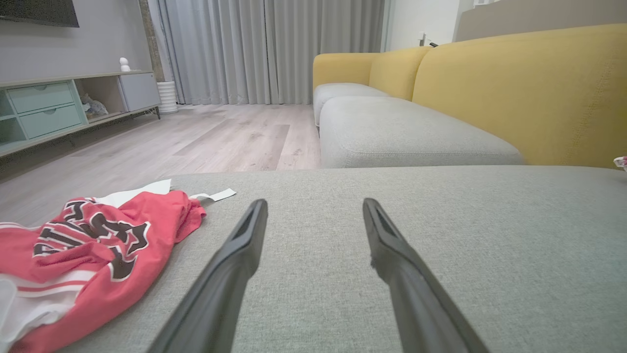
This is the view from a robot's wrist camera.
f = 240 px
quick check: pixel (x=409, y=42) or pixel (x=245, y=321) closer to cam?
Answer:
Pixel (x=245, y=321)
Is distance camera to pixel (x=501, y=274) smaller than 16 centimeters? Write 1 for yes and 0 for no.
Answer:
0
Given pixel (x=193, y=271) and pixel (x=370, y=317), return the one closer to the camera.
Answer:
Pixel (x=370, y=317)
